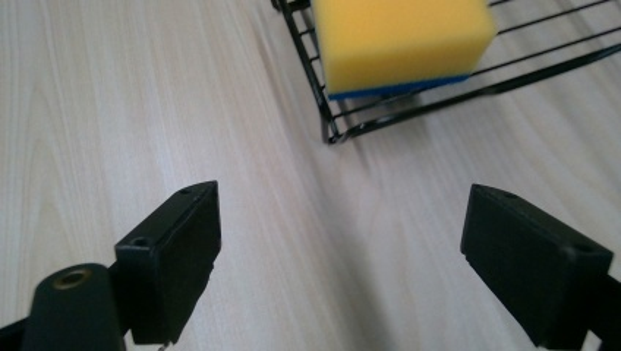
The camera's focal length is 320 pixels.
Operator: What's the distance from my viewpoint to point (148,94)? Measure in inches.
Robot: 8.1
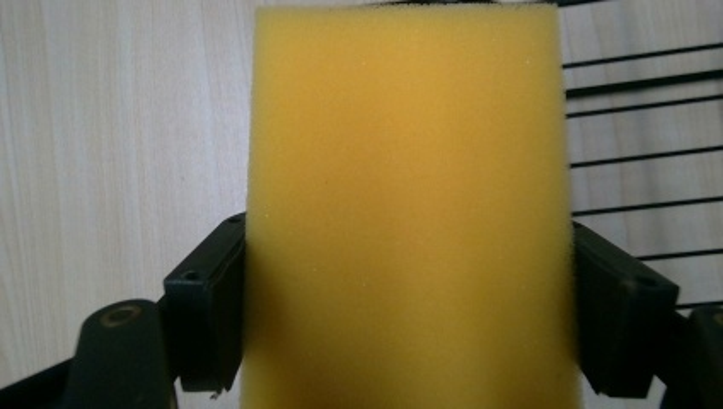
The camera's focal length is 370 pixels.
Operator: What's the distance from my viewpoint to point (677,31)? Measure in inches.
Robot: 6.4
